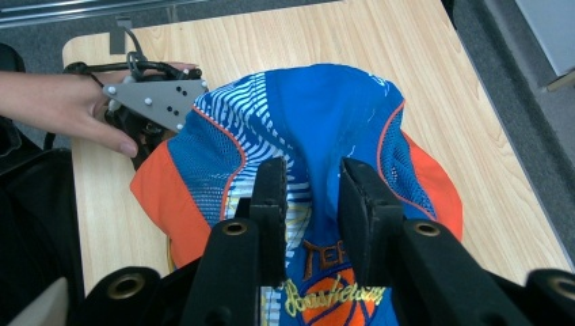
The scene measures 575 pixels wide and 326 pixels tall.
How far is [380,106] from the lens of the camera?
0.526ft

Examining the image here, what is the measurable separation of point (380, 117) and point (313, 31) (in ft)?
1.129

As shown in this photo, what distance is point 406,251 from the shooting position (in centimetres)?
6.4

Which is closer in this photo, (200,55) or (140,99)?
(140,99)

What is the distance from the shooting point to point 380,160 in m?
0.162

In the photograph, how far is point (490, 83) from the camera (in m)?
1.237

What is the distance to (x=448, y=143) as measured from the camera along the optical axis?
0.432m

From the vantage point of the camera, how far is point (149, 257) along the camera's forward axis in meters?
0.343

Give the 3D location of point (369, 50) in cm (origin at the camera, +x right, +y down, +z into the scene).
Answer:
(13.0, -17.6, 46.4)

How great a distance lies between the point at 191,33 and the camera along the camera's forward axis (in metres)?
0.433

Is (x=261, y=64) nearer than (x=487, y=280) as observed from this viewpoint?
No

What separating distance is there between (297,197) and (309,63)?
365 mm

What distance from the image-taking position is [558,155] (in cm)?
116.7

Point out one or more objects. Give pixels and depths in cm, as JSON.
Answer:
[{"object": "blue cloth", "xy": [319, 184], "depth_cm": 9.4}]

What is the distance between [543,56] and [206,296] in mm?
1667

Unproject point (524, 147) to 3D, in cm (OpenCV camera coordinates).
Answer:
(94.5, -6.1, 116.5)

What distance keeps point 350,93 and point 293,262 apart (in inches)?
2.94

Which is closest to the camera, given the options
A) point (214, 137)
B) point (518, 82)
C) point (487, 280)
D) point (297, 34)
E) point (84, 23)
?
point (487, 280)
